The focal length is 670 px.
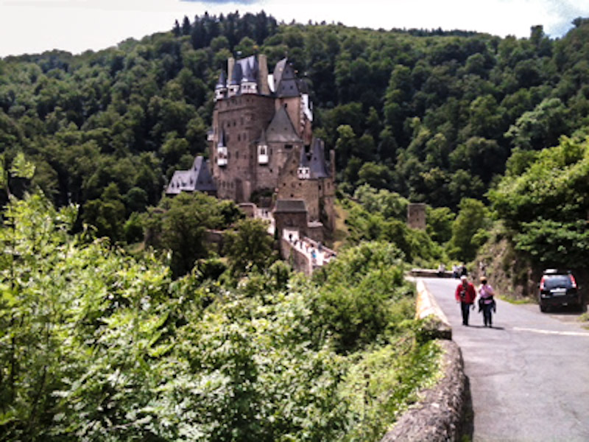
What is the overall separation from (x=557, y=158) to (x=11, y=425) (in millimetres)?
22135

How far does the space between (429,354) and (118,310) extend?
4.70 m

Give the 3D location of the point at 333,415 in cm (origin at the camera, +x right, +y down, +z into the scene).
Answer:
(46, 233, 809)

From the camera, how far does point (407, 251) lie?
5778cm

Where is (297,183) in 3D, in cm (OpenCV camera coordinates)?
(31, -355, 6294)

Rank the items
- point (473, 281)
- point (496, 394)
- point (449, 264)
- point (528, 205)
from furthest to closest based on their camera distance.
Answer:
point (449, 264)
point (473, 281)
point (528, 205)
point (496, 394)

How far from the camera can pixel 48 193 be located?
73312 mm

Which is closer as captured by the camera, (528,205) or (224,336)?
(224,336)

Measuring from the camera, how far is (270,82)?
73.7 m

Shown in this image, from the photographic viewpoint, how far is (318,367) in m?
8.75

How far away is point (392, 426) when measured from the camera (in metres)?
7.23

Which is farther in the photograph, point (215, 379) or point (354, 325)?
point (354, 325)

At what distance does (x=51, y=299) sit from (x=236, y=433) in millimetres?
2654

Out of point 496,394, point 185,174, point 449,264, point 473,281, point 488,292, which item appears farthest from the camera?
point 185,174

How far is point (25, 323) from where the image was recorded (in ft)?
19.7

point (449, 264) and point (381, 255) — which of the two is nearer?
point (381, 255)

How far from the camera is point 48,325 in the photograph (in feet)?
19.7

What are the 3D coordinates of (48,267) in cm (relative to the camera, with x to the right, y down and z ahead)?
(-242, 45, 661)

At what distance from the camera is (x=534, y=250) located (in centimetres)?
2111

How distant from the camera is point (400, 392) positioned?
342 inches

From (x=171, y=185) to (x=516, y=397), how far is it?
219 ft

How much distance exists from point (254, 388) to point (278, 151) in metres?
60.6

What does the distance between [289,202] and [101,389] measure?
49609 millimetres
